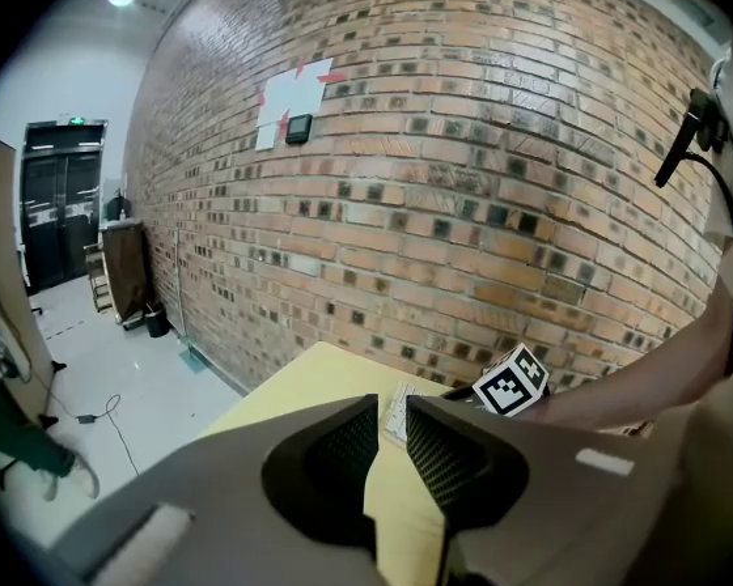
Q: I need to know which is nearer the camera, pixel [411, 403] or pixel [467, 211].
A: Pixel [411, 403], I think.
Q: How far is pixel [303, 374] from where the picture was taken (millimeters)?
A: It's about 524mm away.
Q: Can you tell if pixel [301, 166] is more than 230mm away from the camera? Yes or no?
A: yes
Q: Which one is farther, camera-wise: pixel [316, 173] or pixel [547, 161]?
A: The farther one is pixel [316, 173].
Q: Given 1000mm, is pixel [335, 202] nearer the camera than that? Yes or no?
A: yes
Q: How far is pixel [316, 173] from pixel [547, 161] (millimeters)?
A: approx 603mm
